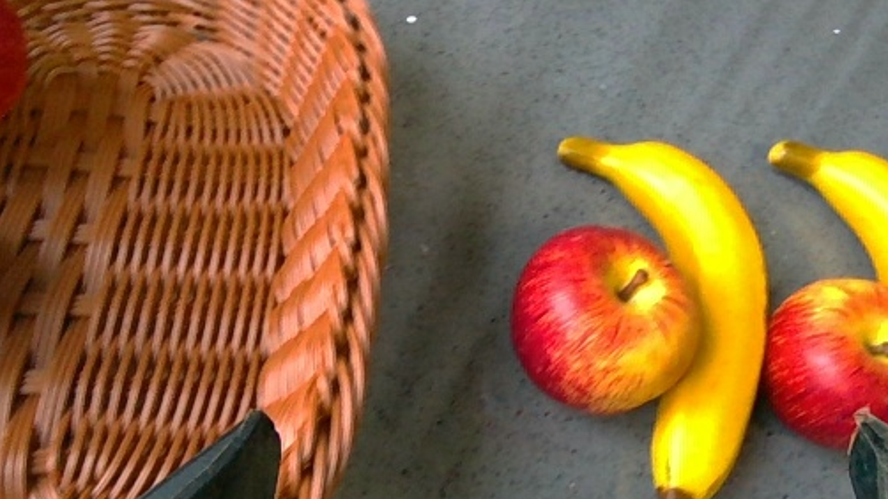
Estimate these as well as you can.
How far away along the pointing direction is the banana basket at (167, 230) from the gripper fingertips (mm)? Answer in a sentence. Along the gripper's pointing direction, the banana basket at (167, 230) lies ahead of the fingertips by 175 mm.
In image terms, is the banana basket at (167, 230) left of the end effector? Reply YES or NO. YES
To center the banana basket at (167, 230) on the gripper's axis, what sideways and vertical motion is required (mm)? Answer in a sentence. The alignment correction needed for the banana basket at (167, 230) in the end effector's frame is 137 mm to the left and 49 mm down.
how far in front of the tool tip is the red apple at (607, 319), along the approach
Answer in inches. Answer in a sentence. The forward offset of the red apple at (607, 319) from the gripper's fingertips along the approach axis is 5.3 in.
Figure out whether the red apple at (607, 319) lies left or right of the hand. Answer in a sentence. From the hand's current position, the red apple at (607, 319) is to the right.
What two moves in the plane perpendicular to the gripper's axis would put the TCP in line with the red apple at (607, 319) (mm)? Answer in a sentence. To line the gripper up with the red apple at (607, 319) in its own frame, it should move 32 mm to the right and 65 mm down.
